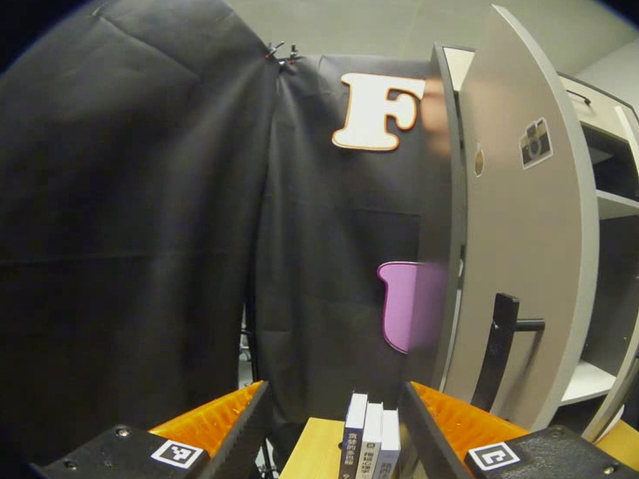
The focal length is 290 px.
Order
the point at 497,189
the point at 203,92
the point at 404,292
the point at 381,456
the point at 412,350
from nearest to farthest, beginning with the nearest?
the point at 497,189, the point at 381,456, the point at 203,92, the point at 412,350, the point at 404,292

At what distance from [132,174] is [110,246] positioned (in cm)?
11.8

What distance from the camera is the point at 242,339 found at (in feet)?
2.137

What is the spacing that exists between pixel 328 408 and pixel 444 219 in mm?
687

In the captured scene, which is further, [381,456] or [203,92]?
[203,92]

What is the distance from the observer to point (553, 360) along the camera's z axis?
0.350 ft

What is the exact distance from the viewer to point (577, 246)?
4.20 inches

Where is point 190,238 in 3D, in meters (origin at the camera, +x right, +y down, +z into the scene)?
(-0.221, -0.007, 0.442)

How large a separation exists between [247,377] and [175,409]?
1.038 ft

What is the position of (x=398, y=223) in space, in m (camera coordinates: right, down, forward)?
(0.195, -0.048, 0.676)

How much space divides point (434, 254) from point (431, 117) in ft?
1.053

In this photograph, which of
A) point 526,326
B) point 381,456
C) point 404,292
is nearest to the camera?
point 526,326

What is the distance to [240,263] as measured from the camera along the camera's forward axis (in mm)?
593

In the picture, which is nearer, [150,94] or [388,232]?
[150,94]

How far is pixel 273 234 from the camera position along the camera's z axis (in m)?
0.686

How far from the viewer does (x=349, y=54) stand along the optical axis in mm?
754

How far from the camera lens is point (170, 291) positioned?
38.9 centimetres

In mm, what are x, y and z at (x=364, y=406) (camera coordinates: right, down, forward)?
(88, 384, 470)

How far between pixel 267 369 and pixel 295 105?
2.778ft

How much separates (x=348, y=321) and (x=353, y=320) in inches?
0.55

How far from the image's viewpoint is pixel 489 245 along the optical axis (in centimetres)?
25.0

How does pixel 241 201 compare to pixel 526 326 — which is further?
pixel 241 201

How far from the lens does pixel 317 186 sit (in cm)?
70.8
